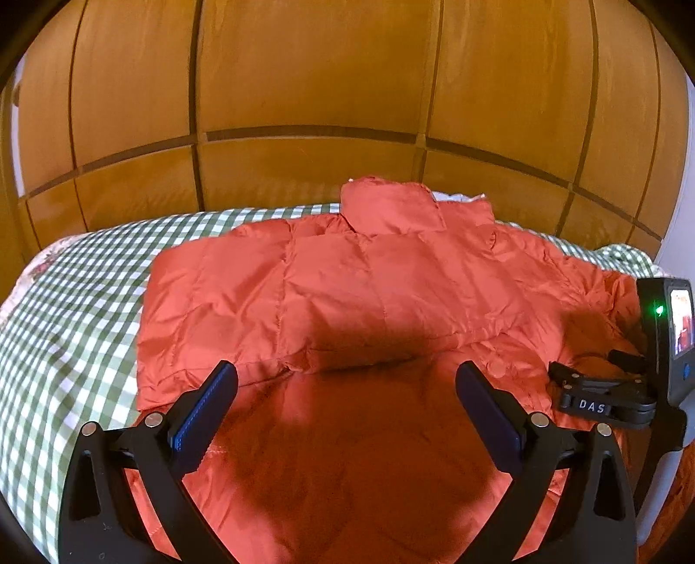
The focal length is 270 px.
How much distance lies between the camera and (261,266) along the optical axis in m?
0.22

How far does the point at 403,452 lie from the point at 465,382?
0.208ft

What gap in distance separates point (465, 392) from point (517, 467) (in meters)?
0.05

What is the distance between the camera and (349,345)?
166 mm

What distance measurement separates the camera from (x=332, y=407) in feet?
0.49

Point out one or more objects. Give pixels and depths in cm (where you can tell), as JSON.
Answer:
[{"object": "green-and-white checked bedcover", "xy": [74, 311]}, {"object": "wooden panelled wall", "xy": [325, 87], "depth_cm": 33.3}, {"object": "orange-red quilted puffer jacket", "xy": [348, 294], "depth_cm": 19.6}]

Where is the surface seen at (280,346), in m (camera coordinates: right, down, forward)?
(-0.039, 0.034, 0.156)

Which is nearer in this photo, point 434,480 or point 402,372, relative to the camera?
point 434,480

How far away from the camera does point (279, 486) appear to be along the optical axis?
110 millimetres

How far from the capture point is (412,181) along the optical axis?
43.4 centimetres

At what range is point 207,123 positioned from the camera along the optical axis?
0.35m

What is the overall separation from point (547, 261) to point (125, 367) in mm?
491

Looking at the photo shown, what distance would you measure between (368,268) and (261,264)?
9.3 centimetres

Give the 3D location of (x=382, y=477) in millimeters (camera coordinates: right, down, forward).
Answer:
(20, 100, 116)

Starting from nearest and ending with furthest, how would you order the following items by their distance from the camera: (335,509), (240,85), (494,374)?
1. (335,509)
2. (494,374)
3. (240,85)

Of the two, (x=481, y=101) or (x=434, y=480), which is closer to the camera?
(x=434, y=480)

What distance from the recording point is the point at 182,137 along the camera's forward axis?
1.184 feet

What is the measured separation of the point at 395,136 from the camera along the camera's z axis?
38.5 cm
